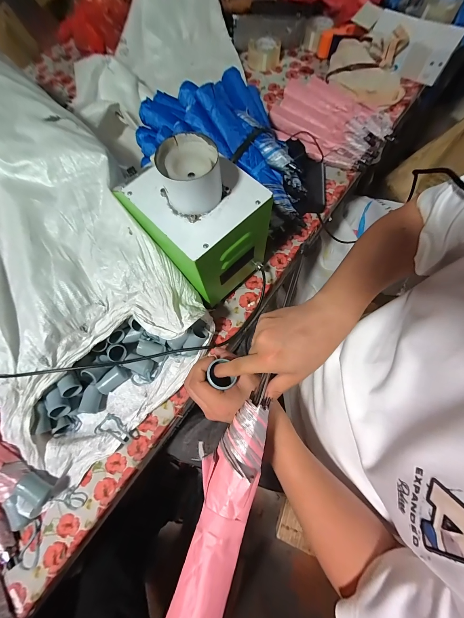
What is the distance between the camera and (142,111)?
1.824 ft

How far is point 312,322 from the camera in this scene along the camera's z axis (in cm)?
26.9

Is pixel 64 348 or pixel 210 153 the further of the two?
pixel 64 348

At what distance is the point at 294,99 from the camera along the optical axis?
0.74 metres

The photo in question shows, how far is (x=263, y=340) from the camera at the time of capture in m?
0.27

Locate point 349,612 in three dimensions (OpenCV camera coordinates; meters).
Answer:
(0.111, 0.290, 0.222)

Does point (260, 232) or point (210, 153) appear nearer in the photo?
point (210, 153)

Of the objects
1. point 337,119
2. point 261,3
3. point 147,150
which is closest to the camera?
point 147,150

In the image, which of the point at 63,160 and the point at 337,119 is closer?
the point at 63,160

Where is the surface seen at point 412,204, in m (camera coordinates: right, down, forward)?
(0.247, -0.142, 0.337)

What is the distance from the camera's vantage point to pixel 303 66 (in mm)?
824

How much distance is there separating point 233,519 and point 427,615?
0.16 meters

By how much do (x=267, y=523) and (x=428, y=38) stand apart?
1777 mm

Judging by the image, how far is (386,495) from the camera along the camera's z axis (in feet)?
0.76

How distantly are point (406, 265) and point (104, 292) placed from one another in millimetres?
519

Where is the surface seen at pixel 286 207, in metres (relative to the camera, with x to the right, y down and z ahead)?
(0.123, -0.229, 0.552)

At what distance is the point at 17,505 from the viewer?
41.3 cm

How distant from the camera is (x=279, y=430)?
31.4cm

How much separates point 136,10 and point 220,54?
279 millimetres

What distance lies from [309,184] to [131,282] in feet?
1.66

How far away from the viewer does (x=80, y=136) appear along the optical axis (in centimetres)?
49.9

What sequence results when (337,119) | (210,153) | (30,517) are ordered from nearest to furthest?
(210,153)
(30,517)
(337,119)

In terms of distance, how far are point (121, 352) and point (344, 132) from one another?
82.2cm
